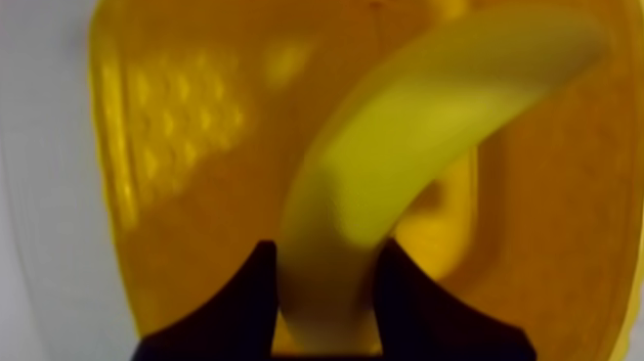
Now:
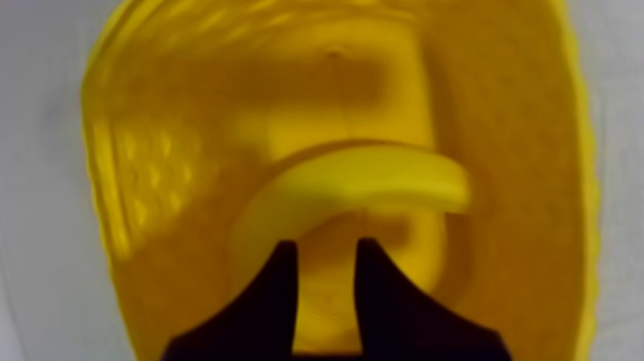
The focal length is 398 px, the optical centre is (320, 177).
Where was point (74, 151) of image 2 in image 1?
[86, 88]
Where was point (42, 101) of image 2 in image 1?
[56, 34]
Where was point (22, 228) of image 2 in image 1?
[29, 165]
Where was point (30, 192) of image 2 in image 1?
[38, 128]
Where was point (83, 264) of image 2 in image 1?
[89, 205]
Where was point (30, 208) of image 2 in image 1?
[38, 144]
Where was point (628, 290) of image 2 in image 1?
out of view
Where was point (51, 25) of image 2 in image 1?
out of view
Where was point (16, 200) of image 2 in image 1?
[25, 136]
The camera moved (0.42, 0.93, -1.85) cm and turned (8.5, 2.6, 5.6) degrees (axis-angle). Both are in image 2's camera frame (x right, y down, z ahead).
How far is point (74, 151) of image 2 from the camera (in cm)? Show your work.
In image 1: (86, 88)
Lens distortion: too large to triangulate
Estimated depth ~ 27.3 cm
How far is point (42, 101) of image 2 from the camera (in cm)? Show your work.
In image 1: (56, 34)
Lens distortion: too large to triangulate
Estimated depth ~ 27.7 cm
